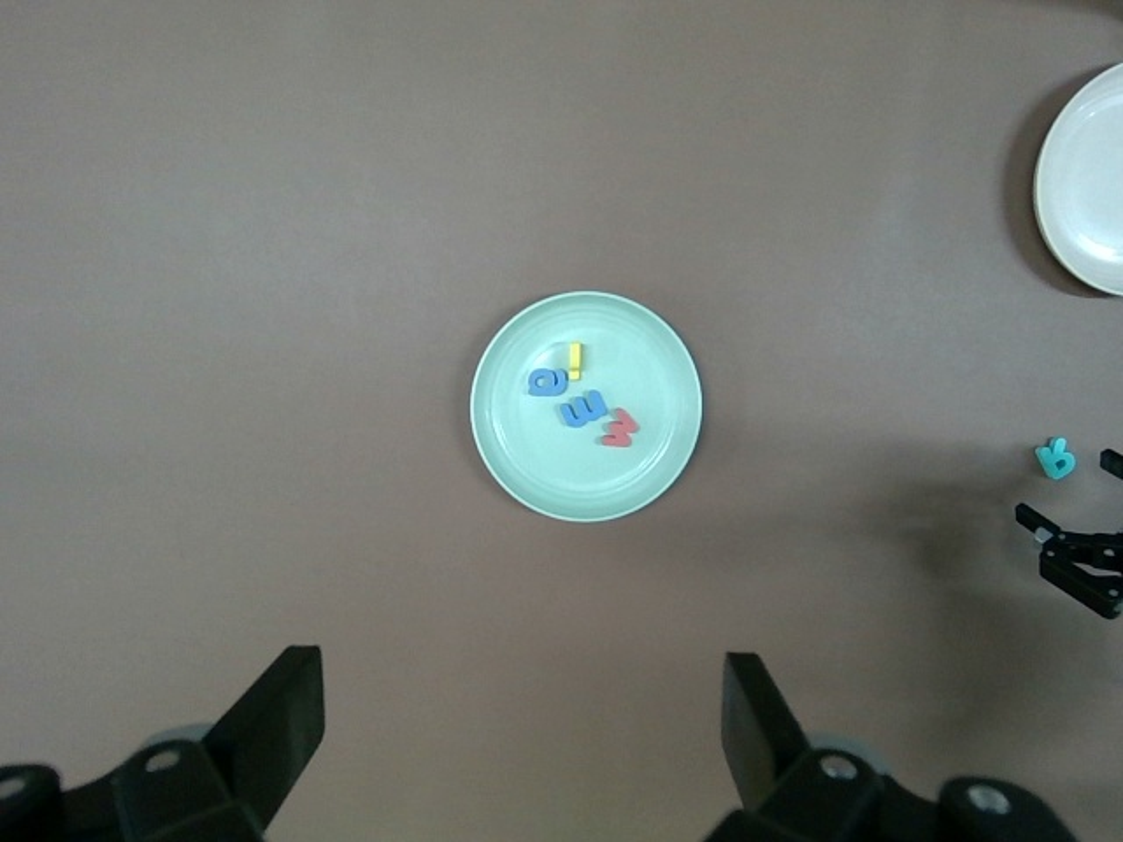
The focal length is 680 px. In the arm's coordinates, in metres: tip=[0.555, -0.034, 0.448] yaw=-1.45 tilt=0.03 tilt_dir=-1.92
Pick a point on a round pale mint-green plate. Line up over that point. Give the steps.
Round pale mint-green plate: pixel (551, 465)
Going straight down, the gripper lands at: (542, 447)
Offset right in the picture ≈ 0.008 m
Offset up in the picture ≈ -0.017 m
Picture right, in the arm's axes = (cos(yaw), sin(yaw)) = (cos(-1.45), sin(-1.45)) = (0.121, -0.993)
Picture up, in the arm's axes = (-sin(yaw), cos(yaw)) = (0.993, 0.121)
Move = offset right × picture right + offset up × picture up = 0.008 × (0.121, -0.993) + (-0.017) × (0.993, 0.121) = (-0.016, -0.010) m
Target = tip + move = (0.555, -0.034) + (-0.016, -0.010) = (0.539, -0.044) m
Distance to move = √((-0.016)² + (-0.010)²) = 0.019 m
Lined up before moving (within 0.02 m)? 0.019 < 0.02, so yes
